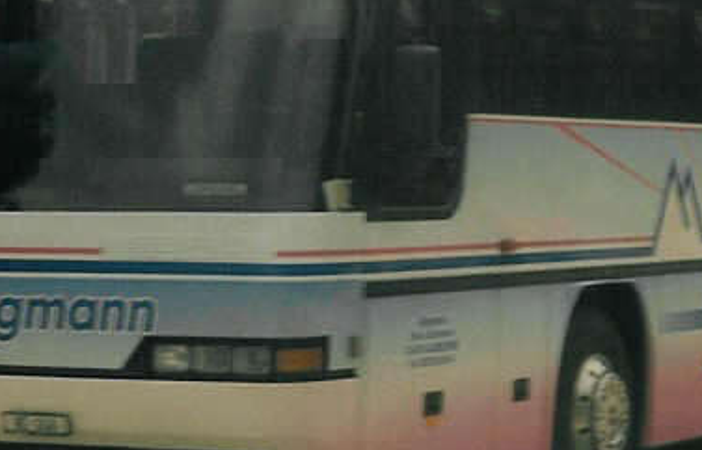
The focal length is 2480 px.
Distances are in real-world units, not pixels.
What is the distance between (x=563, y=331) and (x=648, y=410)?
44.0 inches

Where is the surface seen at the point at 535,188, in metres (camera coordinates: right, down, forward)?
(0.82, -0.16, 10.99)

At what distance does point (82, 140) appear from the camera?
9798mm

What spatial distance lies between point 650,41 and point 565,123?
1.08 meters

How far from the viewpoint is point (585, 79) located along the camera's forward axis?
11.5m

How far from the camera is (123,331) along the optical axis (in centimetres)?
951

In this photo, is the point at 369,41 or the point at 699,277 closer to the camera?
the point at 369,41

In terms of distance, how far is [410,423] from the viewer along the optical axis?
9.91 m

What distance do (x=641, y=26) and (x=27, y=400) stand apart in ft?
13.1

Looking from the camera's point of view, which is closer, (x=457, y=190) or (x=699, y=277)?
(x=457, y=190)

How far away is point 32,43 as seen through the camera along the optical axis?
10.1 m

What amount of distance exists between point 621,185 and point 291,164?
8.87 ft

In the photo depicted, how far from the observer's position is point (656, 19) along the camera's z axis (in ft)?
40.3

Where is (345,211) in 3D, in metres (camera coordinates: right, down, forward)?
(-0.02, -0.05, 9.55)

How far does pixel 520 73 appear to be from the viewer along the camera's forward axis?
1095 cm

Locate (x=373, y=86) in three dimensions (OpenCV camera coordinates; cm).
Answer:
(9, -55, 978)

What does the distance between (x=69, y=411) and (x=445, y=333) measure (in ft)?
5.30

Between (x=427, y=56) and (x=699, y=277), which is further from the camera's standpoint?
(x=699, y=277)

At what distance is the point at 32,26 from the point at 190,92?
0.85 m

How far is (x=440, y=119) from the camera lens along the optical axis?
1020cm

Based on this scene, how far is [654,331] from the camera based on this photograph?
12107 mm
